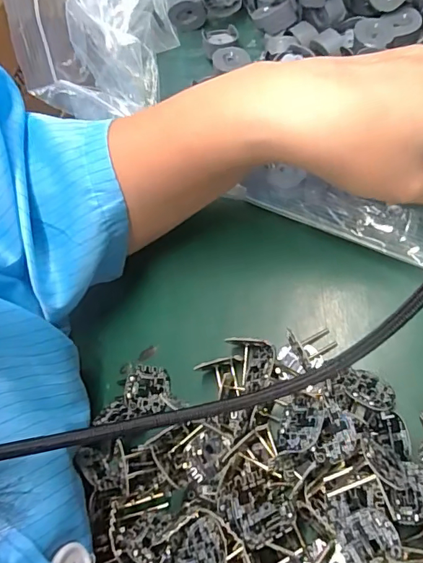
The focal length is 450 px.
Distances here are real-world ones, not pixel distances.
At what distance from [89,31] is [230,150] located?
5.44 inches

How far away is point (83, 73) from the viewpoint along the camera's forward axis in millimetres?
284

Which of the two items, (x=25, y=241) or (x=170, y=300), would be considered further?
(x=170, y=300)

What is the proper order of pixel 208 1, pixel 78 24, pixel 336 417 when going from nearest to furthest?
pixel 336 417, pixel 78 24, pixel 208 1

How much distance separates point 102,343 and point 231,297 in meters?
0.076

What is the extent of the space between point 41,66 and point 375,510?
30.8cm

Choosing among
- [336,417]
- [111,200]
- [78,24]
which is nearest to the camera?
[336,417]

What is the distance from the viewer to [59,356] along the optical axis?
0.219m

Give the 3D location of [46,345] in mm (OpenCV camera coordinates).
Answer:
(-69, 26, 212)

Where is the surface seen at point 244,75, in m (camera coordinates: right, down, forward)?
(0.015, -0.090, 0.187)

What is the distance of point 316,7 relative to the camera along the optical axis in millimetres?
262

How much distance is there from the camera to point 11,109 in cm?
23.4

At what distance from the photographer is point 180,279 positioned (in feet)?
0.903

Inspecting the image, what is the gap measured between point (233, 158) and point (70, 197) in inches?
3.29

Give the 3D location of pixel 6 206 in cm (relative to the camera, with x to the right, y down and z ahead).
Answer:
(-9.1, -3.6, 22.0)

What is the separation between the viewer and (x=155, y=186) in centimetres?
20.9

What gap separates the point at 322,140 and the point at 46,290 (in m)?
0.149

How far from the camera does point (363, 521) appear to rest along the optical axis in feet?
0.573

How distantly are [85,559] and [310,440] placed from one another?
0.322 ft

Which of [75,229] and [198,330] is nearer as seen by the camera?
[75,229]

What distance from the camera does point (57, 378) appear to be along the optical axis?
221mm

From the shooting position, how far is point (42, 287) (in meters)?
0.230

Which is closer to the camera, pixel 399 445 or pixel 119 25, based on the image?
pixel 399 445
